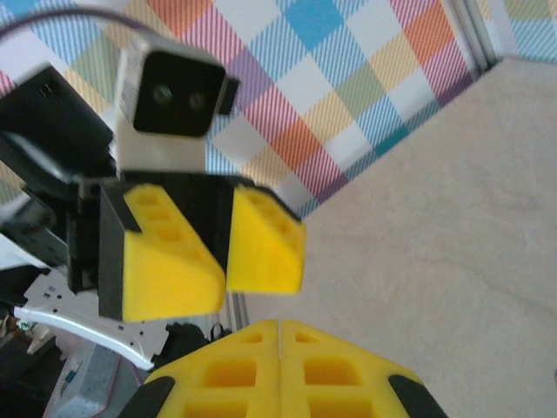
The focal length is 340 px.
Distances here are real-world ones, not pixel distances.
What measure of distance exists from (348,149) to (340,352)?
2.442 ft

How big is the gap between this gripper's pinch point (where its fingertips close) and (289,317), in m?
0.520

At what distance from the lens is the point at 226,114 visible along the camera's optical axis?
7.31 inches

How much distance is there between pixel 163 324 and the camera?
50.8 centimetres

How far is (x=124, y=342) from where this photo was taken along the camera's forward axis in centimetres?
46.7

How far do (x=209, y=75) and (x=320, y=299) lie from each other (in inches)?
18.52

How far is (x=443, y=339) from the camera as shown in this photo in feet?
1.329

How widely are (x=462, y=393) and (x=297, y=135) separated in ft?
1.779

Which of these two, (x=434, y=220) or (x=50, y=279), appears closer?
(x=50, y=279)

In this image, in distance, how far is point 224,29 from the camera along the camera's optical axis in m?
0.617

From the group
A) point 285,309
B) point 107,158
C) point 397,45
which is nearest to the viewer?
point 107,158

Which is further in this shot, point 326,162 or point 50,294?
point 326,162

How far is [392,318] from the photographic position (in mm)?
465

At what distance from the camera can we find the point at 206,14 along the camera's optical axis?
60.0 centimetres

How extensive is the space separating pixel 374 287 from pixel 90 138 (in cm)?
43.6

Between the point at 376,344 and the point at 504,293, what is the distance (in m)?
0.166

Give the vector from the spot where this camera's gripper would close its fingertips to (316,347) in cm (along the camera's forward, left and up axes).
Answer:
(-1.9, -0.8, 0.5)

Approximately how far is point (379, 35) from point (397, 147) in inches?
8.87

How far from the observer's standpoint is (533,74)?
0.596 m

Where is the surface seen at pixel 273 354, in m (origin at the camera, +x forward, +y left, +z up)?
(0.071, 0.000, -0.030)

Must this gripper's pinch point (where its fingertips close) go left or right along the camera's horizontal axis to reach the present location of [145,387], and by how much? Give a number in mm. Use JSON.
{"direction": "left", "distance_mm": 24}

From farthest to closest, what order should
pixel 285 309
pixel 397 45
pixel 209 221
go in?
1. pixel 397 45
2. pixel 285 309
3. pixel 209 221

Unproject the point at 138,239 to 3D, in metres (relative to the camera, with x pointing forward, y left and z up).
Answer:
(0.117, 0.047, -0.010)

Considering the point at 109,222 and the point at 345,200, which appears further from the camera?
the point at 345,200

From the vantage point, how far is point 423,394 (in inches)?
2.24

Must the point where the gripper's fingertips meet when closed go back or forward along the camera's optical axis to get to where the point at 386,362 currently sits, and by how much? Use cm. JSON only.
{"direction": "back", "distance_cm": 2.5}

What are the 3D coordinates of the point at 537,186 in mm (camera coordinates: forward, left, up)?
(455, -353, 31)
